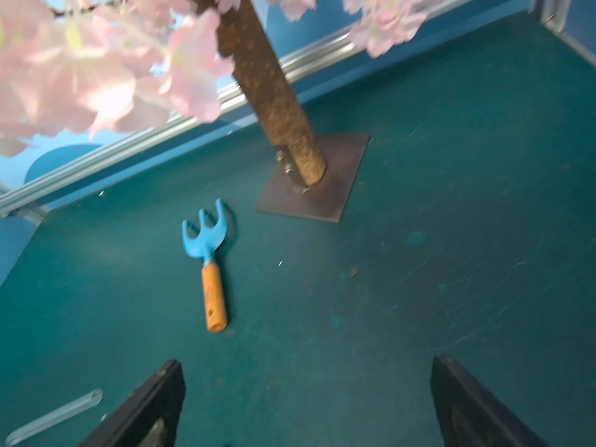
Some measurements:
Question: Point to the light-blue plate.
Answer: This image doesn't seem to have a light-blue plate in it.

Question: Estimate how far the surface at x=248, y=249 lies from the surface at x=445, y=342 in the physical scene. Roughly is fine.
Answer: Approximately 10 in.

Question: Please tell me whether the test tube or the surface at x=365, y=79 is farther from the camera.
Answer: That would be the surface at x=365, y=79.

